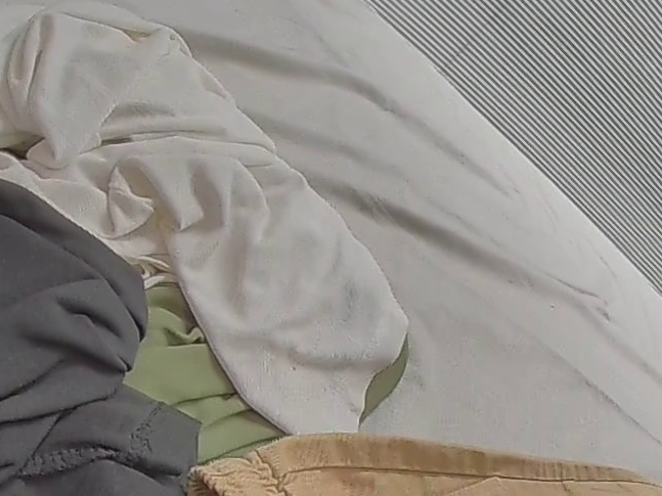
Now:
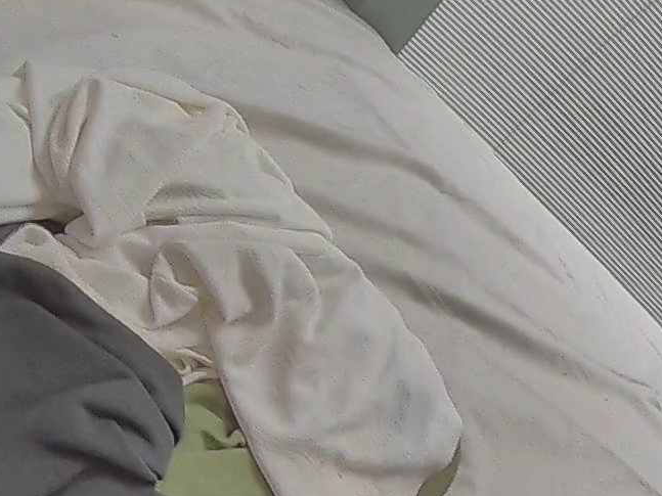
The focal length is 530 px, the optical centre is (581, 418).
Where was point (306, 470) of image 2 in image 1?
[262, 363]
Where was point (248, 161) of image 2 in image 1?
[194, 81]
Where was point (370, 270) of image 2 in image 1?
[315, 181]
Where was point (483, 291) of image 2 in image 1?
[428, 204]
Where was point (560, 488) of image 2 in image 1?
[507, 385]
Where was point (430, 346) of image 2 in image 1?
[376, 254]
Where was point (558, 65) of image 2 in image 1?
out of view
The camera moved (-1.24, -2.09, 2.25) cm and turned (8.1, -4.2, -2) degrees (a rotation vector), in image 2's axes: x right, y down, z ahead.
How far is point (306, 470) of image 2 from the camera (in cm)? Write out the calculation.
Match in image 1: (262, 363)
Lens distortion: too large to triangulate
Depth ≈ 21.6 cm
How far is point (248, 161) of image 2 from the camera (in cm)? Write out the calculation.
Match in image 1: (194, 81)
Lens distortion: too large to triangulate
Depth ≈ 21.9 cm
